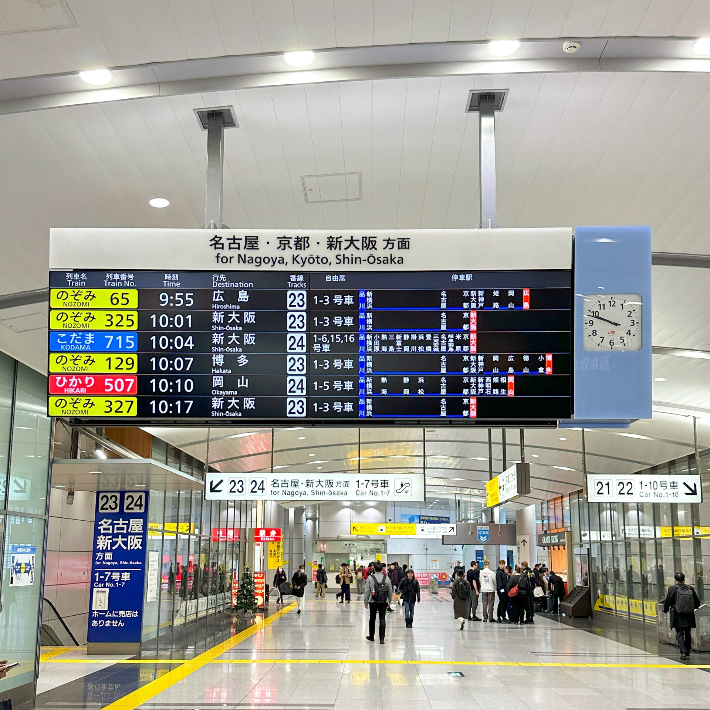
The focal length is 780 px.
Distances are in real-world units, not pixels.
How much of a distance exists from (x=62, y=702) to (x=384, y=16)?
8656mm

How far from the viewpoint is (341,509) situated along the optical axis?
4144 centimetres

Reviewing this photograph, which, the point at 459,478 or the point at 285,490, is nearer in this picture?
the point at 285,490

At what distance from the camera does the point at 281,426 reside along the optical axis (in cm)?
483

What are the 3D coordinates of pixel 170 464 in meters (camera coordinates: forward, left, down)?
(20.88, 4.93, 2.93)

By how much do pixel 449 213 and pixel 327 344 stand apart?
2.58 meters

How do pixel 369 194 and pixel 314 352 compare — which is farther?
pixel 369 194

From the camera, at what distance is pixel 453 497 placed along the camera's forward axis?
45.7 m

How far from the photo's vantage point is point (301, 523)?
143 ft

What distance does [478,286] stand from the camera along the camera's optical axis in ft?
15.7

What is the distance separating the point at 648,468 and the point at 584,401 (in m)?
20.1

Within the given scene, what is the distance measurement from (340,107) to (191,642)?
1342 cm

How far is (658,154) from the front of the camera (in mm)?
5633

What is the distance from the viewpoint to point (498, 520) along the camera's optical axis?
42.3 metres

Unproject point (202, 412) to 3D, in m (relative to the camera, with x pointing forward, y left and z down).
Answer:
(4.66, 0.91, 0.34)

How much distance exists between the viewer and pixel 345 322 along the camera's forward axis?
4820 millimetres

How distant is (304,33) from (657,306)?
6.06 meters

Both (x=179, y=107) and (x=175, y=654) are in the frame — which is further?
(x=175, y=654)

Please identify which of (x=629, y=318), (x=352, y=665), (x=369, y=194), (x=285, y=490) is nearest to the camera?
(x=629, y=318)

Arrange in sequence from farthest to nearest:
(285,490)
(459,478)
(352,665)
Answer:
(459,478), (285,490), (352,665)

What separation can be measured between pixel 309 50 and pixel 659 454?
18.3 metres

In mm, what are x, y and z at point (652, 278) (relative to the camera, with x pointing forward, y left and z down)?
(8219, -3136, -808)

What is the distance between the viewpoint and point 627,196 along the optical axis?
6.38m
